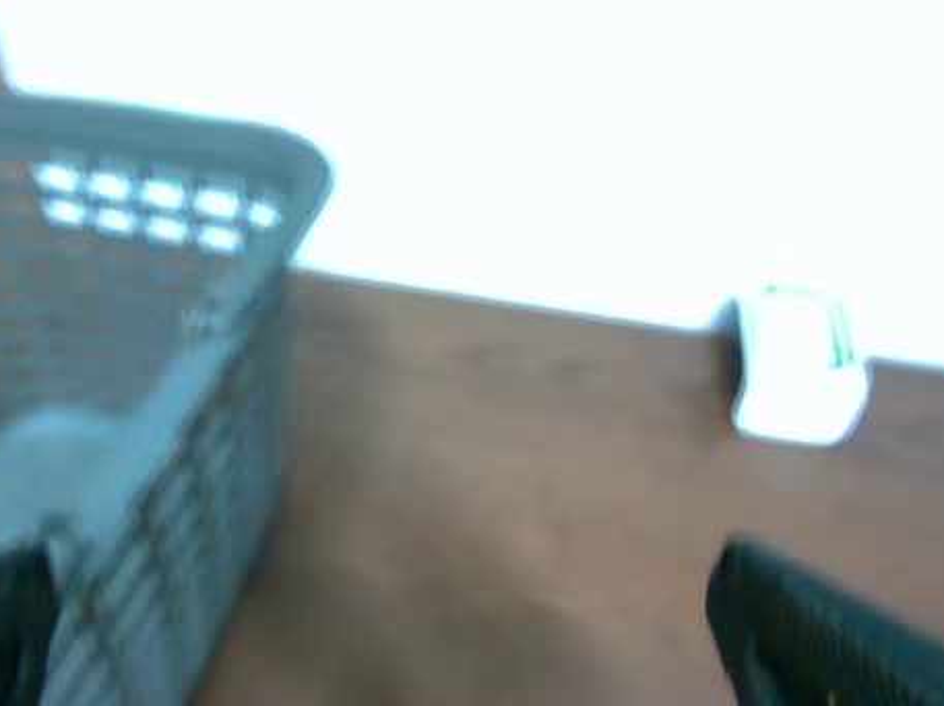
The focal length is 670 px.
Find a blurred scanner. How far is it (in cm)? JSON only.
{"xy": [796, 366], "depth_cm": 53.7}
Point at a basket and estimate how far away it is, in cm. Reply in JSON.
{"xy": [29, 376], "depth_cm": 50.9}
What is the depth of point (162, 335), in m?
0.464
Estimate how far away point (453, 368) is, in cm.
62.8
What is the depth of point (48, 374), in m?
0.513
